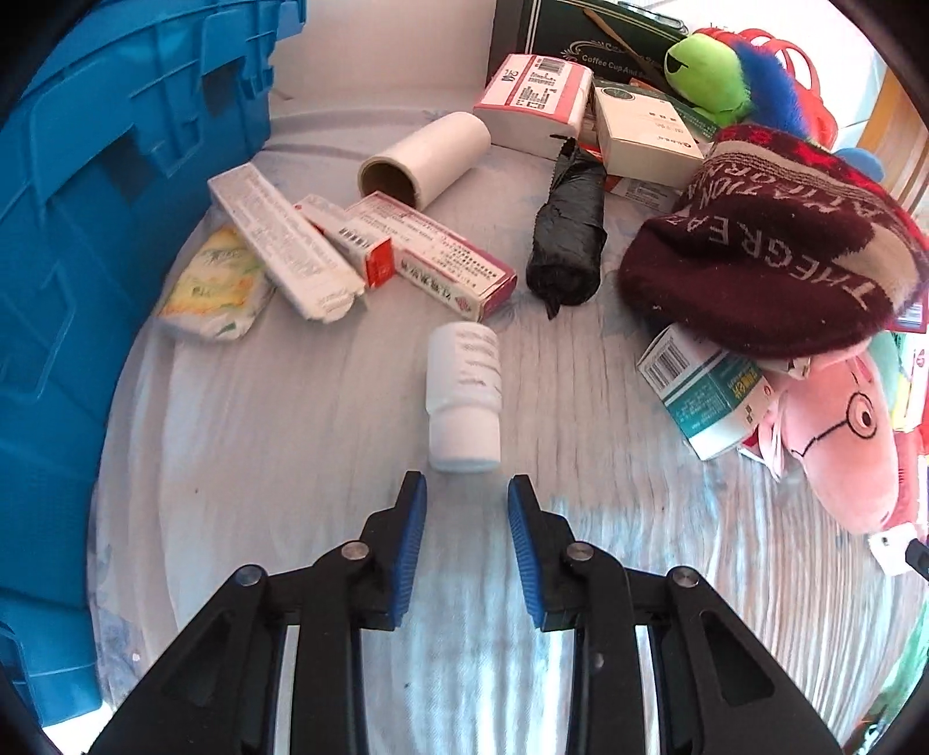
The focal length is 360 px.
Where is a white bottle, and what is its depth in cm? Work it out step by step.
Pixel: (465, 395)
Endpoints: (463, 322), (463, 473)
Apparent size = 473 - 322 = 151 px
True size ≈ 5.3 cm
Depth = focal length · true size / apparent size = 360 · 5.3 / 151 = 12.6 cm
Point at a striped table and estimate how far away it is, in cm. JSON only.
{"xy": [262, 465], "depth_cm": 12.1}
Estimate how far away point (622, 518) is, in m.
0.124
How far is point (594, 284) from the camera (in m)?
0.154
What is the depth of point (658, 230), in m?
0.173
